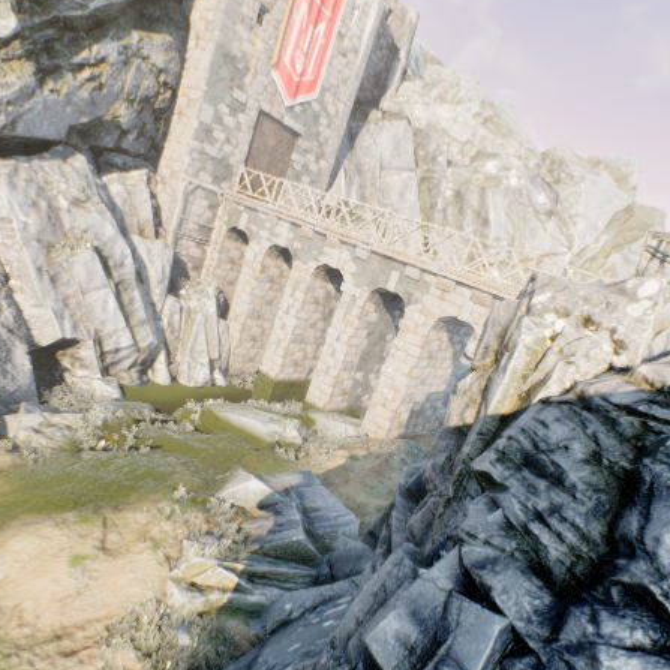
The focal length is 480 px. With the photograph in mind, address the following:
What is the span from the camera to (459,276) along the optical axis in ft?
54.1

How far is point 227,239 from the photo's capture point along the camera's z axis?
24202mm

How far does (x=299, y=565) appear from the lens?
9.66 m

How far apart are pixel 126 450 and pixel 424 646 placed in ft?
36.4

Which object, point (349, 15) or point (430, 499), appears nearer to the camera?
point (430, 499)

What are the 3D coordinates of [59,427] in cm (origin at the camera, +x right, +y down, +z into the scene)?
(-774, 266, 1326)

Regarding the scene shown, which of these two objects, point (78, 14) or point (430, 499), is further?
point (78, 14)

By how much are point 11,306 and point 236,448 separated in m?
8.92

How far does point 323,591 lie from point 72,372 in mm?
13505

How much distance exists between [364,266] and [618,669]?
16.7 m

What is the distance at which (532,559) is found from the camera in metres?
4.00

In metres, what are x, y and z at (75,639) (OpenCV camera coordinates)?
(-4.26, 5.00, 7.37)

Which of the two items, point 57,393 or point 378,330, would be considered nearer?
point 57,393

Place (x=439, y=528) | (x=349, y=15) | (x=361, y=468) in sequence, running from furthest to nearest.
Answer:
1. (x=349, y=15)
2. (x=361, y=468)
3. (x=439, y=528)

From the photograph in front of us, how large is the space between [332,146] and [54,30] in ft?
47.0

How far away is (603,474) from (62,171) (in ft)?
65.0

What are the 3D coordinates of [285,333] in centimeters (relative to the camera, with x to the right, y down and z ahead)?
(-218, 4, 2123)

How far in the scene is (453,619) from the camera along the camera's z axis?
3.96m

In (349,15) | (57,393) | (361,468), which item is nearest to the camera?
(361,468)

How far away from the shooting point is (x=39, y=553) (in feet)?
28.6

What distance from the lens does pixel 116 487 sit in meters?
10.8

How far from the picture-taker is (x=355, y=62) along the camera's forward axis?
27.2m

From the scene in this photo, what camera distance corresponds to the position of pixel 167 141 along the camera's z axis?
2282cm
